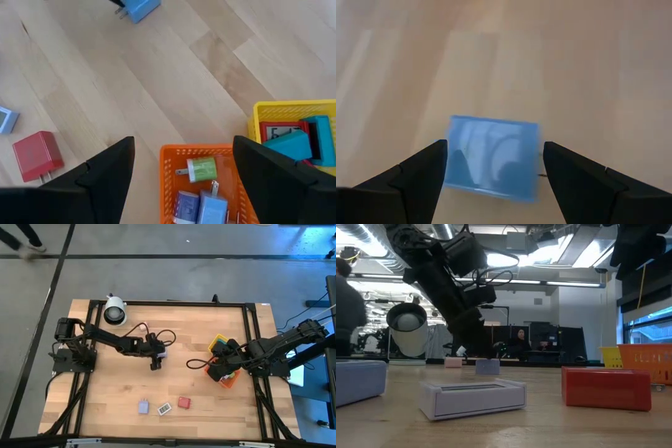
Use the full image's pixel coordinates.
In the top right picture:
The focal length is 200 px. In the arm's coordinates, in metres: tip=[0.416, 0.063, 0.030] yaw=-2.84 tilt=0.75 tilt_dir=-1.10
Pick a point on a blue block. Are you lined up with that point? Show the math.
Blue block: at (491, 156)
Where the gripper would land, going straight down: (495, 151)
Offset right in the image: about -0.002 m
Offset up in the image: about -0.003 m
Image right, in the arm's axes = (cos(yaw), sin(yaw)) = (cos(-2.84), sin(-2.84)) = (-0.955, -0.297)
Image up, in the arm's axes = (-sin(yaw), cos(yaw)) = (0.297, -0.955)
Move = offset right * image right + offset up * image up = -0.002 * (-0.955, -0.297) + (-0.003) * (0.297, -0.955) = (0.001, 0.003) m
New position = tip + move = (0.416, 0.063) + (0.001, 0.003) = (0.417, 0.066) m
Distance to move = sqrt(0.001^2 + 0.003^2) = 0.003 m
Lined up (within 0.02 m)? 0.003 < 0.02, so yes
